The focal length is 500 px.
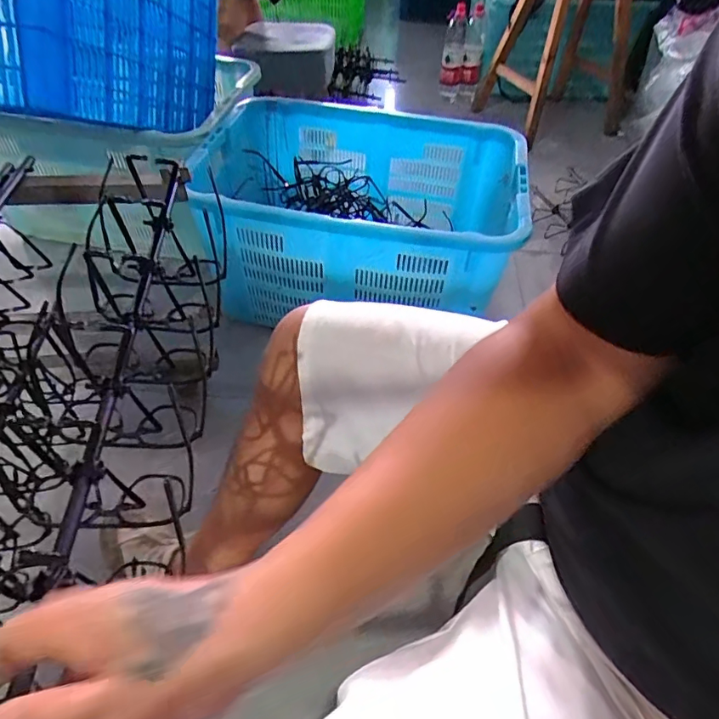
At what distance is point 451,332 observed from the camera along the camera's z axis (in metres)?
0.551

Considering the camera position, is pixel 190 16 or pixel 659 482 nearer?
pixel 659 482

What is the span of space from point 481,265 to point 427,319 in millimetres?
367

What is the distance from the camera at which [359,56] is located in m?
1.947

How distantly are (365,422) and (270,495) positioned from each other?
16.9cm

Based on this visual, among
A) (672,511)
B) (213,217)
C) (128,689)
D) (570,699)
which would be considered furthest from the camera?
(213,217)

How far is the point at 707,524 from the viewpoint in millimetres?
257

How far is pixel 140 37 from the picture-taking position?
1116 mm

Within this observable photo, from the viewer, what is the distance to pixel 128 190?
671mm

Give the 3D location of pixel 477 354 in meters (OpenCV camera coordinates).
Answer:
(0.074, -0.003, 0.315)

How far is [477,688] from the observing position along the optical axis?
37.5 cm

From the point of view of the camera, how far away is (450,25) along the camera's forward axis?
1977 millimetres

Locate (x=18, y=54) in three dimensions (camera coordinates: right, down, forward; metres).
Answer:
(-0.502, -0.448, 0.736)

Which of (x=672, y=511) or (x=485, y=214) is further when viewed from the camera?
(x=485, y=214)

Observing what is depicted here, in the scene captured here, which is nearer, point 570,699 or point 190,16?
point 570,699

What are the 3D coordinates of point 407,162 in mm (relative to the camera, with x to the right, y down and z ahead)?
(115, -470, 1197)

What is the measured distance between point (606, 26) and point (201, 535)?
88.08 inches

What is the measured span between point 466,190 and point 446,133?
0.135 metres

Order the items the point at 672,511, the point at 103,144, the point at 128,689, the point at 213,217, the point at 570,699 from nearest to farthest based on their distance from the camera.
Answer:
the point at 128,689 → the point at 672,511 → the point at 570,699 → the point at 213,217 → the point at 103,144

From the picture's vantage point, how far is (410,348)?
545 mm

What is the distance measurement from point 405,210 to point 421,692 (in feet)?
3.493

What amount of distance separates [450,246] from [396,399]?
40.9 cm

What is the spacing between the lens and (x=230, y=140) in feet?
3.646
